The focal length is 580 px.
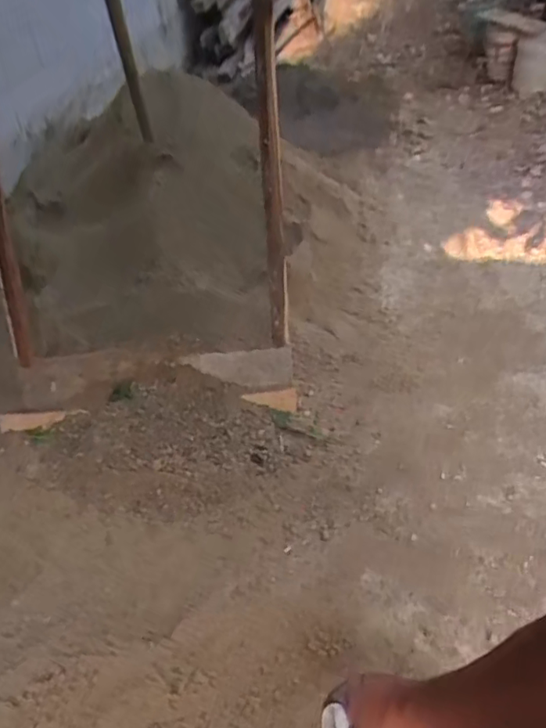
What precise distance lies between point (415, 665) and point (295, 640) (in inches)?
11.04

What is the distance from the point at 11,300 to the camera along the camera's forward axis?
1765 mm

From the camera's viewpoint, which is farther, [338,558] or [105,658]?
[338,558]

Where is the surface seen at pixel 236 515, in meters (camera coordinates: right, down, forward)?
(-0.104, 0.433, 1.650)

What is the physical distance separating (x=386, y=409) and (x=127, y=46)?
1514 mm

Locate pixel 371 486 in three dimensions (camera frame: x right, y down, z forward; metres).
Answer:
(0.295, 0.368, 1.732)

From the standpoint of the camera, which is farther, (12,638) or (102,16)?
(102,16)

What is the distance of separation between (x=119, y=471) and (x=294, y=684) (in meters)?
0.752

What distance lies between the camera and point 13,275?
5.779ft

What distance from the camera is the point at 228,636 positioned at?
1.318 metres

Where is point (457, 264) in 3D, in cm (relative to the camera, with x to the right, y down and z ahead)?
(86.8, -46.4, 270.5)

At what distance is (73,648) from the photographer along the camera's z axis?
1212 millimetres

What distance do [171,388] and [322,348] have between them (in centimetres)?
59.5

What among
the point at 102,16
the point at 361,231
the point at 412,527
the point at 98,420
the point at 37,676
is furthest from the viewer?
the point at 361,231

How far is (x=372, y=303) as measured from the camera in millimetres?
2400

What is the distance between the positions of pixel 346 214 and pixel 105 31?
1.259 metres

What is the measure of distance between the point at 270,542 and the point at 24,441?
835mm

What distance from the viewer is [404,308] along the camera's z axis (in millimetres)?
2324

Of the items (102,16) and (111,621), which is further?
(102,16)

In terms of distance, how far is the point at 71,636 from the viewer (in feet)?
4.086

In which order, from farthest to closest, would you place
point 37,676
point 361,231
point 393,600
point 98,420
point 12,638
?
1. point 361,231
2. point 98,420
3. point 393,600
4. point 12,638
5. point 37,676

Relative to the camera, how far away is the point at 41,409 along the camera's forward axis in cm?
190.1

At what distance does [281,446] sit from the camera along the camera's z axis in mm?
1818
